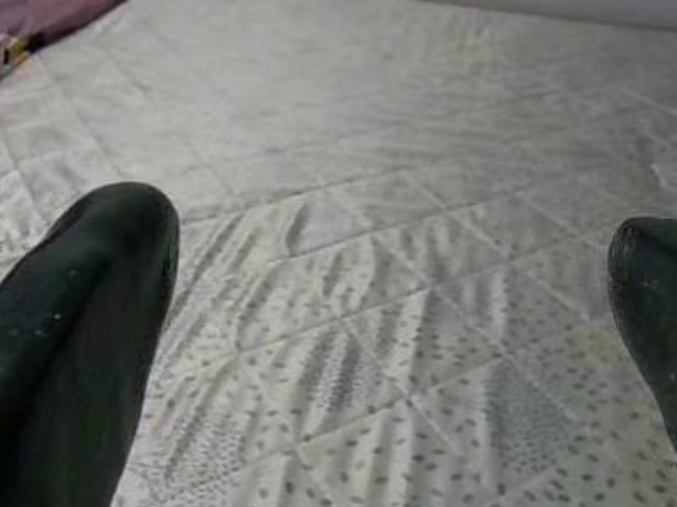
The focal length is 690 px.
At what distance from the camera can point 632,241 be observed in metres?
0.093

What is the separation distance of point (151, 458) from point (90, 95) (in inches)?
22.60

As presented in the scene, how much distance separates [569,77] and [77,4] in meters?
0.791

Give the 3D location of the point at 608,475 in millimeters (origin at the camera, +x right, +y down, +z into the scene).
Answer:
(190, 156, 489)

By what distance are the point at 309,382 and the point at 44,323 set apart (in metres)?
0.484

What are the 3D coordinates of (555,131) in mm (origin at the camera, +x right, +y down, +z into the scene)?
(284, -159, 872)

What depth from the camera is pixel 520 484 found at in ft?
1.575

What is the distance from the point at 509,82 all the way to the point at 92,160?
0.586 meters

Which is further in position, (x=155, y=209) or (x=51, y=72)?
(x=51, y=72)

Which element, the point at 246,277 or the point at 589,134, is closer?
the point at 246,277

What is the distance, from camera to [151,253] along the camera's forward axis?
0.301 feet

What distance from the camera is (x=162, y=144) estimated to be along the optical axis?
80.3 cm

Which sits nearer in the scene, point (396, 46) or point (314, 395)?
point (314, 395)

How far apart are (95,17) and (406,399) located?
88.7 cm

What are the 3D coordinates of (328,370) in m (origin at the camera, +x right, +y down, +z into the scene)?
(-0.008, 0.091, 0.550)

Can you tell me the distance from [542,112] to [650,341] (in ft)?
2.888

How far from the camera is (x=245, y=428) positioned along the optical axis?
0.507 meters

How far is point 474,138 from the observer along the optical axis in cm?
85.1

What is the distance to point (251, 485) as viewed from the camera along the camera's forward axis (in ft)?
1.549

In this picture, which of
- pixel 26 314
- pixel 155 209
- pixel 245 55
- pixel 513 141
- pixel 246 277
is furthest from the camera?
pixel 245 55

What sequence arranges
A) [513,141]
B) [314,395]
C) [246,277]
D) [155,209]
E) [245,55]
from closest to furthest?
[155,209] → [314,395] → [246,277] → [513,141] → [245,55]

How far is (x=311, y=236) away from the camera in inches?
26.79

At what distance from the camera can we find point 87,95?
895mm
